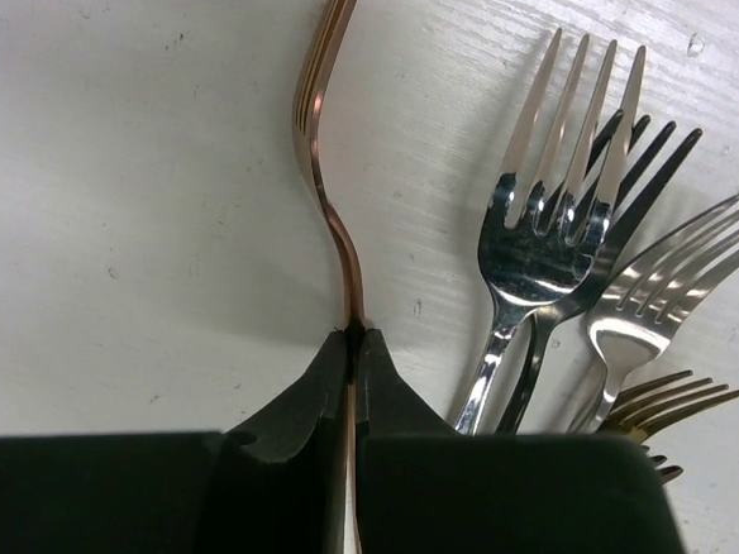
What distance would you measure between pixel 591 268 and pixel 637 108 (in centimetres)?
4.1

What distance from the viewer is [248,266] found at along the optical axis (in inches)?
5.64

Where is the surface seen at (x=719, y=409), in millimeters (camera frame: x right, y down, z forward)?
(113, 43, 158)

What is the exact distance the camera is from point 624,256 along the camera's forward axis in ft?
0.444

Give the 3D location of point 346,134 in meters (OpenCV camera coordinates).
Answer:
(-0.006, -0.036, 0.128)

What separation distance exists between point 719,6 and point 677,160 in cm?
3.5

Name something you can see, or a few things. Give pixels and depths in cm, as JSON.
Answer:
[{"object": "copper fork", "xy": [310, 144], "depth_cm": 12.7}]

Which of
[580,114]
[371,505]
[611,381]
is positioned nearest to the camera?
[371,505]

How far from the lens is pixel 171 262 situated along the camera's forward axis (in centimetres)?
14.4

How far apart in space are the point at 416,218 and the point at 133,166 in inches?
3.02

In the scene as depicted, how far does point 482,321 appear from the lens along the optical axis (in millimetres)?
146

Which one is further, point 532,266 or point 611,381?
point 611,381

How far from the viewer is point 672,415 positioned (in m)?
0.154

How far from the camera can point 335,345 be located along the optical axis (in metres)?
0.127

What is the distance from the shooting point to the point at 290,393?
0.314ft

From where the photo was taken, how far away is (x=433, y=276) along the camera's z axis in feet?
0.464

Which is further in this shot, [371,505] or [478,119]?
[478,119]

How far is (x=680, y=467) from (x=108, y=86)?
0.208m
